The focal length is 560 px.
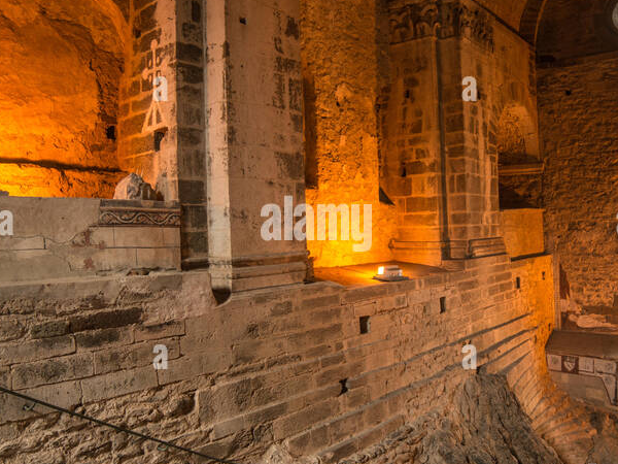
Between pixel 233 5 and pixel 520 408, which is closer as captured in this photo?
pixel 233 5

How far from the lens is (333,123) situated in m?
7.69

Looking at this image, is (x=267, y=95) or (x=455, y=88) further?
(x=455, y=88)

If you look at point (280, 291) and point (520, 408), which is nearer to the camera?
point (280, 291)

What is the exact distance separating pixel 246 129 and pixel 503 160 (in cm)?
788

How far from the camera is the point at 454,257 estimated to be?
7.82 m

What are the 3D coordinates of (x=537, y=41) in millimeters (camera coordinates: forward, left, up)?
(11138, -4439, 3644)

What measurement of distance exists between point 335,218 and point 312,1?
279 cm

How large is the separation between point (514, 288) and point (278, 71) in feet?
18.6

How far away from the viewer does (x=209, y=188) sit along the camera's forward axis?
4655mm

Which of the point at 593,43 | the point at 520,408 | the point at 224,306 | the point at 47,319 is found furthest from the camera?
the point at 593,43

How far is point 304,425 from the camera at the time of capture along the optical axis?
476 centimetres

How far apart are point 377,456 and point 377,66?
5.56 metres

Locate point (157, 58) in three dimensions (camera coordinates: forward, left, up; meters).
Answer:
(4.74, 1.24, 1.40)

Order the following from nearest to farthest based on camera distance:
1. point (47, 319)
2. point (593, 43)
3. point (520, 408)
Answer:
point (47, 319), point (520, 408), point (593, 43)

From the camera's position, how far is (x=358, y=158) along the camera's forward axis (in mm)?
8025

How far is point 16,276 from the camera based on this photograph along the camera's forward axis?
136 inches

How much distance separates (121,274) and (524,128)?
8.98 m

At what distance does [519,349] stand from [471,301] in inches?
73.8

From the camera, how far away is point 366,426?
529 cm

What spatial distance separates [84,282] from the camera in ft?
12.0

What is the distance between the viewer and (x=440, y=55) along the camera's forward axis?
816 centimetres

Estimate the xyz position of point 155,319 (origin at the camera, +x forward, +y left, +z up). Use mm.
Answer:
(3970, 1091, -631)
